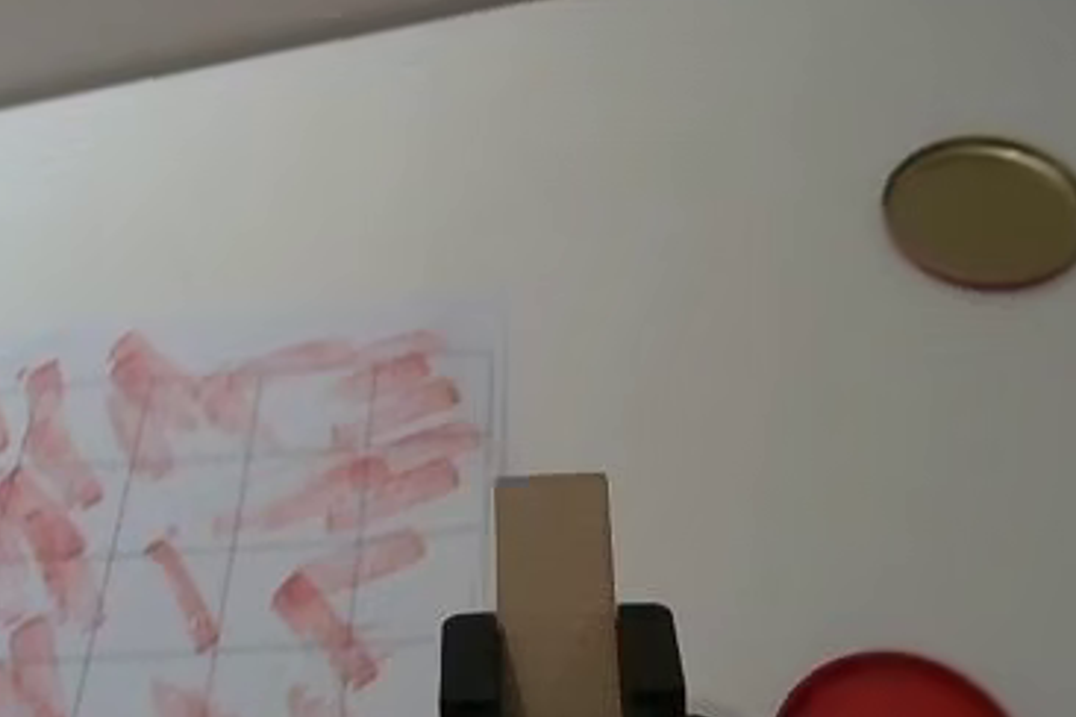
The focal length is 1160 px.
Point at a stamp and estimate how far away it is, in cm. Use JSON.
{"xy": [557, 595], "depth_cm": 15.8}
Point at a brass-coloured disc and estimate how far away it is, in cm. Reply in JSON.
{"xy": [986, 210], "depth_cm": 38.7}
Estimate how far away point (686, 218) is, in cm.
40.5
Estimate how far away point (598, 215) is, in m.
0.41
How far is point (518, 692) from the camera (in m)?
0.15
